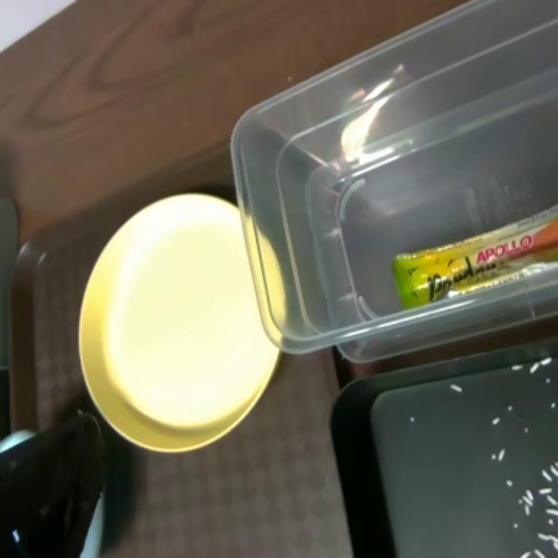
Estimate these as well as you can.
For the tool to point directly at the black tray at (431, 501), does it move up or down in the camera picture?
down

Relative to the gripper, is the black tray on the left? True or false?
false

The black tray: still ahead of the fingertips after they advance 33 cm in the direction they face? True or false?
false

